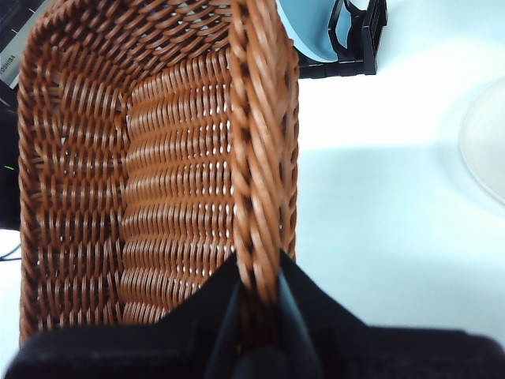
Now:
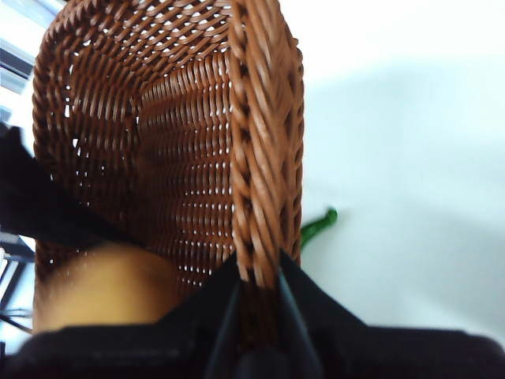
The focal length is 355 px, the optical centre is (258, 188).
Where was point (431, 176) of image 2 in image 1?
hidden
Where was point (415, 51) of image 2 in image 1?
hidden
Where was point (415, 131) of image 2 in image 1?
hidden
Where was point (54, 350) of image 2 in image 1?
on the gripper
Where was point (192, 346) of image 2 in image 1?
on the gripper
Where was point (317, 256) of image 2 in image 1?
hidden
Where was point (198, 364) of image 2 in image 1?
on the gripper
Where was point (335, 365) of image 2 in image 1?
on the gripper
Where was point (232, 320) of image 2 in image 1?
on the gripper
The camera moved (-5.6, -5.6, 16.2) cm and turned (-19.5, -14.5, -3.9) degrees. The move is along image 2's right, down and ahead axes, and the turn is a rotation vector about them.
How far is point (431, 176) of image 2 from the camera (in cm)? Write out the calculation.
Same point in image 1: hidden, so can't triangulate
Depth by eye ~ 27.6 cm
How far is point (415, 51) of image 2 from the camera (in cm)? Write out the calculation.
Same point in image 1: hidden, so can't triangulate
Depth by eye ~ 31.3 cm
